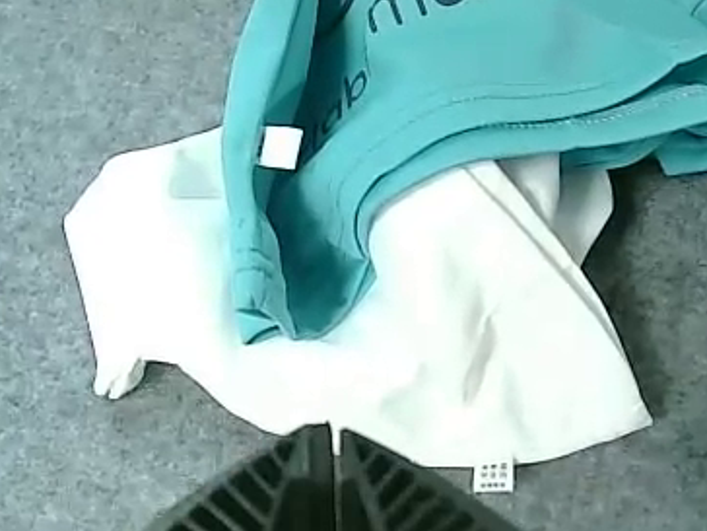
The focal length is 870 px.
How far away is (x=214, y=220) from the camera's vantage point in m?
0.32

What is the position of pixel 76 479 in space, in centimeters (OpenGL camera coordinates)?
(-10.9, -8.4, -34.6)

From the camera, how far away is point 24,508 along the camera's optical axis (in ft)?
1.14

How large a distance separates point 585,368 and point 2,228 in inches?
10.42

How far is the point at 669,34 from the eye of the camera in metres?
0.30

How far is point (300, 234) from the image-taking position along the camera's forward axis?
1.028 feet

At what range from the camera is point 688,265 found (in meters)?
0.32

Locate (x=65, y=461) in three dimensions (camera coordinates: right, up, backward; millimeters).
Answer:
(-115, -78, -350)

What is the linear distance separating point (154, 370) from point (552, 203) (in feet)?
0.58

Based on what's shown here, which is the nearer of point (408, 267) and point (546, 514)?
point (408, 267)

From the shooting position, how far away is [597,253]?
327 mm

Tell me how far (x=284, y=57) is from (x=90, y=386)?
159 mm

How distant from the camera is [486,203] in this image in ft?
0.85

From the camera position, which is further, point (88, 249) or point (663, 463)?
point (88, 249)

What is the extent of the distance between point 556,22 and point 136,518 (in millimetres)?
234

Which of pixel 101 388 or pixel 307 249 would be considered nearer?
pixel 307 249

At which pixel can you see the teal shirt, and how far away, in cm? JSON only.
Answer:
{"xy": [500, 67], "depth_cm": 27.2}

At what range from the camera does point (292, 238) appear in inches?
12.43
